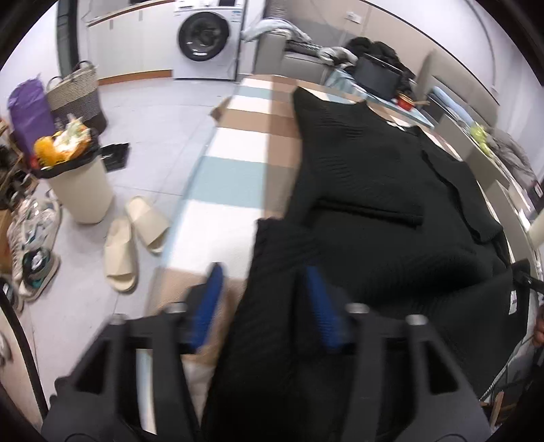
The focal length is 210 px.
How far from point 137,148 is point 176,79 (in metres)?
1.539

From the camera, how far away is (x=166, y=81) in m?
1.988

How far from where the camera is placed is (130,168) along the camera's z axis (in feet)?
3.376

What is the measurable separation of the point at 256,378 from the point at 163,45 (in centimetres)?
293.2

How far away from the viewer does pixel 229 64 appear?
6.131 ft

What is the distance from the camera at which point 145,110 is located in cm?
148.9

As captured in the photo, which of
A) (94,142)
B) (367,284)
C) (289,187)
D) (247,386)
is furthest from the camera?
(94,142)

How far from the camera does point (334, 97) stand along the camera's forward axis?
0.423 metres

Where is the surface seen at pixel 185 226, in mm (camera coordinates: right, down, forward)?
(-62, 10, 159)

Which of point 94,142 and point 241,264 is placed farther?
point 94,142

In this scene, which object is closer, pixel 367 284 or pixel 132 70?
pixel 367 284

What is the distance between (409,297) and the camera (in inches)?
5.20

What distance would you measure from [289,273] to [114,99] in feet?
8.652

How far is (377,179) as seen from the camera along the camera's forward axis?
8.46 inches

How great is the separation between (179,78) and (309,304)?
9.120 feet

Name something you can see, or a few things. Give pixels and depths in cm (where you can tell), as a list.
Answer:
- washing machine [207, 37]: 161.5 cm
- checked cloth [238, 177]: 20.2 cm
- basket [78, 95]
- black ribbed sweater [367, 190]: 19.8 cm
- full bin [78, 180]

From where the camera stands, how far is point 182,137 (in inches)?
49.78

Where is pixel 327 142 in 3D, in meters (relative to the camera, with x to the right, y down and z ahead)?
(0.080, -0.089, 0.249)
